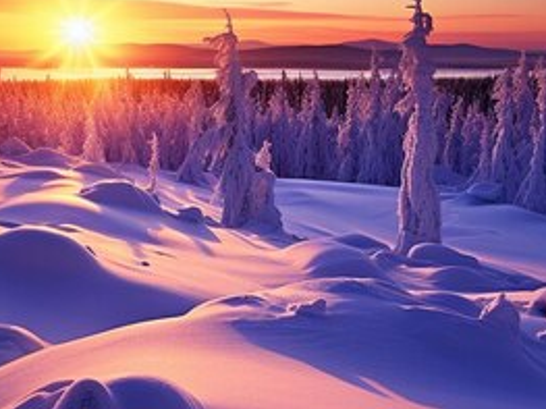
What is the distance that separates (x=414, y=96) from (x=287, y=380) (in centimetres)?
2136

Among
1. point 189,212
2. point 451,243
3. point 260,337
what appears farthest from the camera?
point 451,243

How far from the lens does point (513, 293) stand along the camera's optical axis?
16662 mm

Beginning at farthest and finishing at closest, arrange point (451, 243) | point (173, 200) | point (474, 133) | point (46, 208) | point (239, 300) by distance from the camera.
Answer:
point (474, 133)
point (173, 200)
point (451, 243)
point (46, 208)
point (239, 300)

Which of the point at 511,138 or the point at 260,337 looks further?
the point at 511,138

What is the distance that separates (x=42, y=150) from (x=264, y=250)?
28.5 metres

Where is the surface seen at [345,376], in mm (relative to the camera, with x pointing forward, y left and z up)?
(6926, -789, -1836)

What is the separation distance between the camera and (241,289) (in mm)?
16317

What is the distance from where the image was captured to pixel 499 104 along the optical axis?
56166 mm

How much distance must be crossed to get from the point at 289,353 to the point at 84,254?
8.55m

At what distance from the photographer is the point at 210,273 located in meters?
18.1

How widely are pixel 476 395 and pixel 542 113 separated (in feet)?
163

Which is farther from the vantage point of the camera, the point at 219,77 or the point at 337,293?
the point at 219,77

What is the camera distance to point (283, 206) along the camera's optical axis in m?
42.9

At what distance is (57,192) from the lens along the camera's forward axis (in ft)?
86.1

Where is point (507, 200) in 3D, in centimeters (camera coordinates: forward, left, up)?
(5458, -2058, 49)

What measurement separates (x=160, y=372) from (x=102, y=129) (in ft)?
217

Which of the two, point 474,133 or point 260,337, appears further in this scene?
point 474,133

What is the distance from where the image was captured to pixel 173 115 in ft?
255

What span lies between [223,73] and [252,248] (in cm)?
832

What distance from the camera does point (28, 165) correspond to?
43705 millimetres

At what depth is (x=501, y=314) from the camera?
29.5 ft

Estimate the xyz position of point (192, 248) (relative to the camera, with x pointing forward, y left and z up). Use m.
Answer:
(21.94, 2.80, -1.46)
